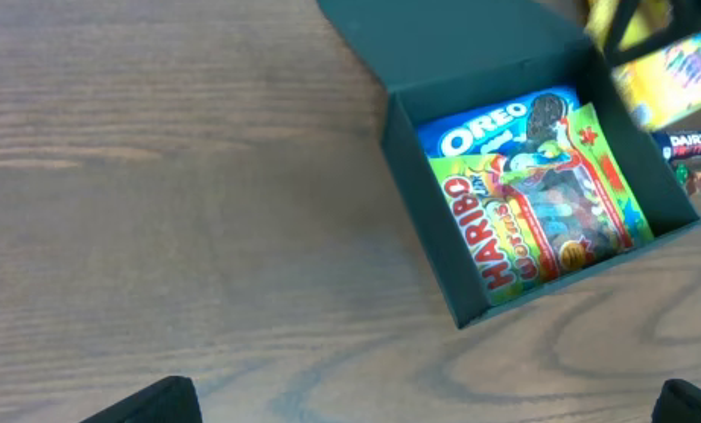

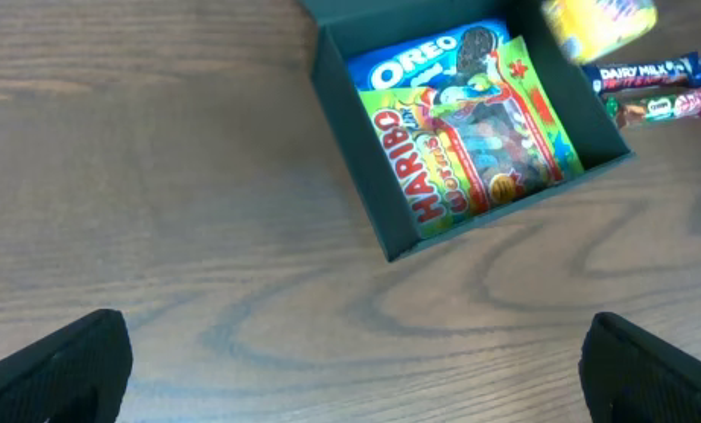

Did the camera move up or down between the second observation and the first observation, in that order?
up
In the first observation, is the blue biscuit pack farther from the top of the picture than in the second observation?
yes
